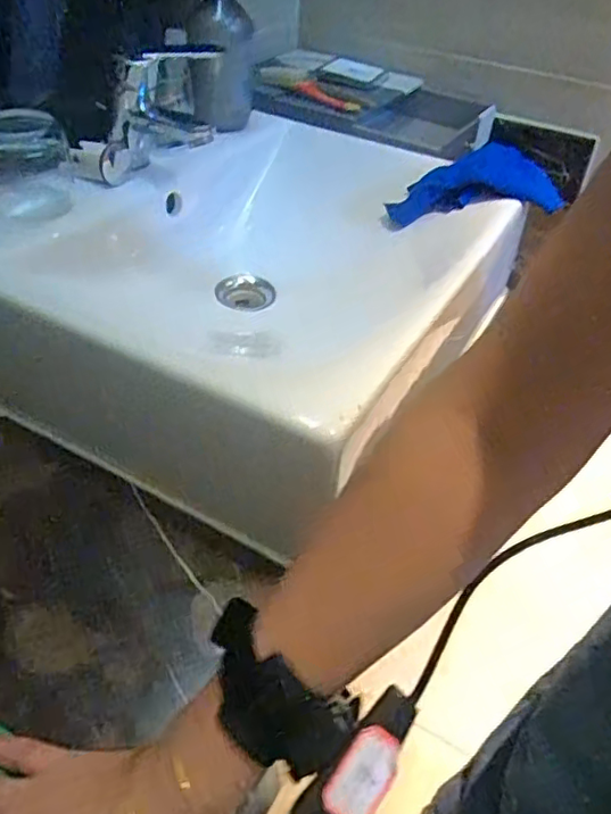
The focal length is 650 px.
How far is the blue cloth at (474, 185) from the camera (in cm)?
67.1
